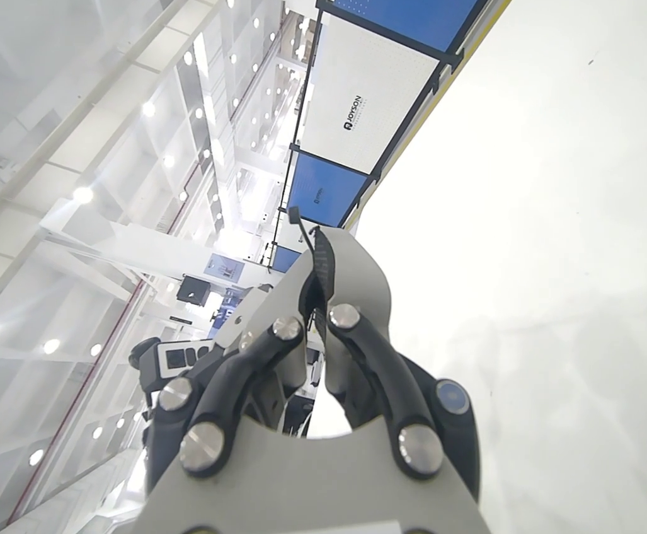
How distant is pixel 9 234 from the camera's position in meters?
4.251

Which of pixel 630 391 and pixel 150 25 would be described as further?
pixel 150 25

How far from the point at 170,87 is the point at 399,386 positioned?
7.952m

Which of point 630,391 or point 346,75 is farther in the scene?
point 346,75

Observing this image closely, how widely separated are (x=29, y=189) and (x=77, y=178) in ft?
2.242

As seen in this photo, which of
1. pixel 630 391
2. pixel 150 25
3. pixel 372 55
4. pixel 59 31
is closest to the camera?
pixel 630 391

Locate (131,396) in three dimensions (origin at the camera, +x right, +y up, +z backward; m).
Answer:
(-4.654, -3.154, -6.989)

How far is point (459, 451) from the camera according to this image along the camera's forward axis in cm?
6.7

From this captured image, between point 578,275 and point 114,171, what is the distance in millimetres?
7189

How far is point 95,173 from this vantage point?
5182 mm

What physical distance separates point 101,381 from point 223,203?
4.936 m

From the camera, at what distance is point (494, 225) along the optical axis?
0.789 ft

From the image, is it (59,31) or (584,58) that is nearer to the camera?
(584,58)

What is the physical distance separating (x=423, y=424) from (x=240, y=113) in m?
8.869

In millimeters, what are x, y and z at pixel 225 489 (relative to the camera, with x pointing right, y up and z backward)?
(-21, -48, -63)

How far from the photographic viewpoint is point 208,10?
18.988 feet

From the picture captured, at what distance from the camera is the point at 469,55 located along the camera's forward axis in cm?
183.9

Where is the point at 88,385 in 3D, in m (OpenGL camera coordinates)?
(-5.048, -2.538, -6.133)

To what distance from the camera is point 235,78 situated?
735.3 centimetres

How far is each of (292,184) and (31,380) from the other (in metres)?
6.126

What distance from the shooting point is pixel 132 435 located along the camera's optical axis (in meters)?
7.100

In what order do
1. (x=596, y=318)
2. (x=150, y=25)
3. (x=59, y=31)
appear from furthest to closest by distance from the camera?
(x=150, y=25) → (x=59, y=31) → (x=596, y=318)

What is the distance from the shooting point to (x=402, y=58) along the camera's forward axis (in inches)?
81.70
